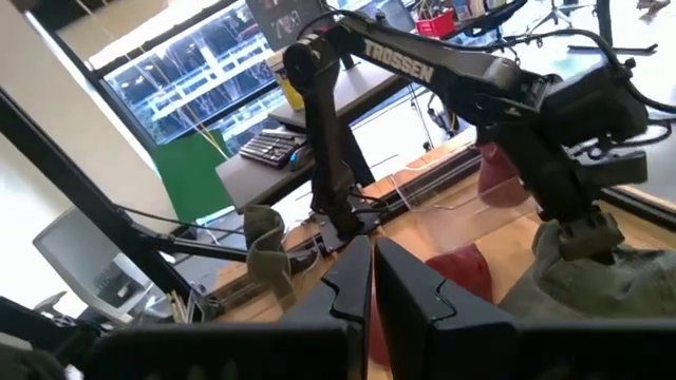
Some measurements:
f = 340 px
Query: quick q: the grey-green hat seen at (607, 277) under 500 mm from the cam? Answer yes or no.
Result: Yes.
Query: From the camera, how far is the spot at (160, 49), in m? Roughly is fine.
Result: 3.23 m.
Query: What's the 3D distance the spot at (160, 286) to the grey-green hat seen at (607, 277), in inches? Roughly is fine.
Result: 29 in.
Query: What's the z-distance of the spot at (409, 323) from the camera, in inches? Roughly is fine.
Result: 3 in.
